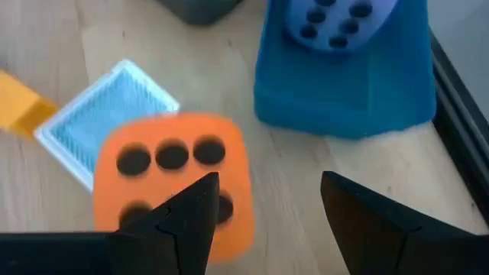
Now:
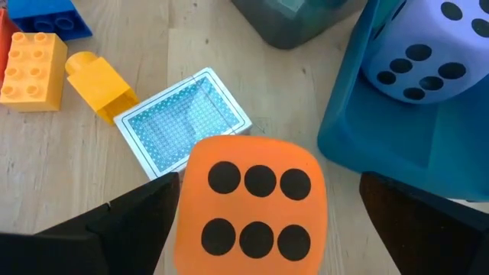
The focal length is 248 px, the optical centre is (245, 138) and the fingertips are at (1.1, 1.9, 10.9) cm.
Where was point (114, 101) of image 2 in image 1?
[26, 115]
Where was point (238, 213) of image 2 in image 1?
[153, 190]
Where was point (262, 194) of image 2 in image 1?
[175, 166]
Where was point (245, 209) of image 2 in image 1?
[159, 184]
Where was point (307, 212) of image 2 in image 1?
[226, 173]
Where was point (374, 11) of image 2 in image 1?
out of view
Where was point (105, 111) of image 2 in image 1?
[22, 128]
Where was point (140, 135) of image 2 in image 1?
[66, 143]
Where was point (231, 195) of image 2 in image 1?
[143, 175]
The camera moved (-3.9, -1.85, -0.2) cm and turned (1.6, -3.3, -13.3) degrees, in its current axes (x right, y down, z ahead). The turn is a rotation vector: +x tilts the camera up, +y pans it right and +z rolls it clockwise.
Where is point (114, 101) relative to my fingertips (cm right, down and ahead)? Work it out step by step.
Same point in image 1: (26, 115)
Lens distortion: small
With the camera's turn undone = (26, 115) rotated by (-1.6, 3.3, 13.3) degrees = (61, 77)
Parallax in x = 61 − 114 = -53 px
Pixels from centre = 61 − 245 = -184 px
Depth = (focal length × move right − pixels from centre × move ahead) ÷ parallax = (248 × (-3.9) − (-184) × (-0.2)) ÷ (-53) = (-967.2 − 36.8) ÷ (-53) = -1004 ÷ (-53) = 18.9 cm
Right of the camera = (x − centre x) × depth ÷ focal length = (114 − 245) × 18.9 ÷ 248 = -10.0 cm
Down from the camera = (y − centre y) × depth ÷ focal length = (101 − 138) × 18.9 ÷ 248 = -2.8 cm
Offset = (right, down, depth) − fingertips = (-10.0, -2.8, 18.9) − (1.1, 1.9, 10.9) = (-11.1, -4.7, 8.0) cm
Between the fingers? no
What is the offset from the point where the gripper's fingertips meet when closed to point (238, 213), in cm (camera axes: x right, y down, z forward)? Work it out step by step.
Same point in image 1: (153, 190)
Lens distortion: small
With the camera's turn undone = (153, 190) rotated by (-1.6, 3.3, 13.3) degrees = (158, 175)
Parallax in x = 158 − 238 = -80 px
Pixels from centre = 158 − 245 = -87 px
Depth = (focal length × move right − pixels from centre × move ahead) ÷ parallax = (248 × (-3.9) − (-87) × (-0.2)) ÷ (-80) = (-967.2 − 17.4) ÷ (-80) = -984.6 ÷ (-80) = 12.3 cm
Right of the camera = (x − centre x) × depth ÷ focal length = (238 − 245) × 12.3 ÷ 248 = -0.3 cm
Down from the camera = (y − centre y) × depth ÷ focal length = (213 − 138) × 12.3 ÷ 248 = 3.7 cm
Offset = (right, down, depth) − fingertips = (-0.3, 3.7, 12.3) − (1.1, 1.9, 10.9) = (-1.4, 1.8, 1.4) cm
Between the fingers? no
